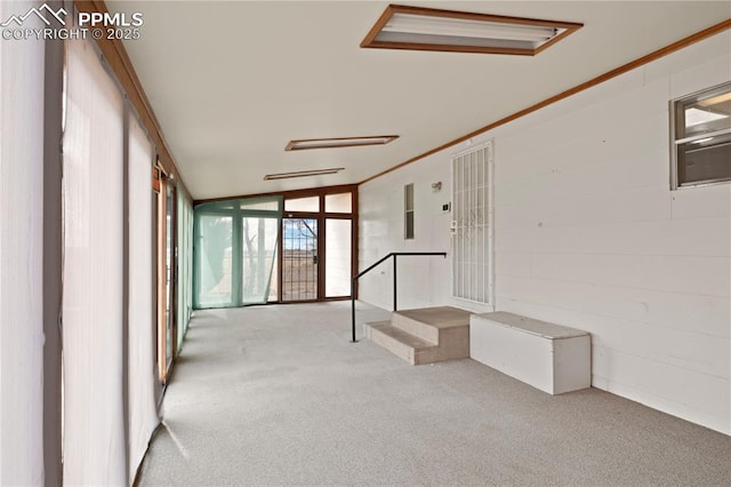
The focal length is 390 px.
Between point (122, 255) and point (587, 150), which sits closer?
point (122, 255)

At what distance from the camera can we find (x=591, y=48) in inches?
106

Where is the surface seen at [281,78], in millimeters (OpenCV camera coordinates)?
(-557, -1096, 2590)

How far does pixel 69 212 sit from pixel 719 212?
3445mm

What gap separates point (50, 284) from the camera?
1.02m

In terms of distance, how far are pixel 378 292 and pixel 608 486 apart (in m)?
5.89

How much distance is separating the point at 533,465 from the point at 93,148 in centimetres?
260

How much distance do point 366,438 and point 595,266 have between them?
2.35m

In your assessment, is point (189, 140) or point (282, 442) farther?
point (189, 140)

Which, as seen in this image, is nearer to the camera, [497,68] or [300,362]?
[497,68]

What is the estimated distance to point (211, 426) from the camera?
2.65m

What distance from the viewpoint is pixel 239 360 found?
4211mm

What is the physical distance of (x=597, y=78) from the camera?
3.21 meters

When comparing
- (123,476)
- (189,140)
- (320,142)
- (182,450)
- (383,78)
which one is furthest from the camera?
(320,142)

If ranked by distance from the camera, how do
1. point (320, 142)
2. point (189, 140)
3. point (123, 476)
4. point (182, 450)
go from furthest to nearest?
point (320, 142) > point (189, 140) > point (182, 450) > point (123, 476)

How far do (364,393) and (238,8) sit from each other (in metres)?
2.81

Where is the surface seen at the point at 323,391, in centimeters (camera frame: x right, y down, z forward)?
(-35, 125, 330)

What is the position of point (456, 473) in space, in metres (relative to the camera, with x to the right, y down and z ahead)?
(0.49, 1.24, 2.10)

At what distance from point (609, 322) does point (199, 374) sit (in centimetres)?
369

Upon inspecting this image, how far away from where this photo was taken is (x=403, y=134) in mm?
4695

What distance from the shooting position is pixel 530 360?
11.2 ft

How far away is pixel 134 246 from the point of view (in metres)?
2.13

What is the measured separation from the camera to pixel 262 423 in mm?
2705
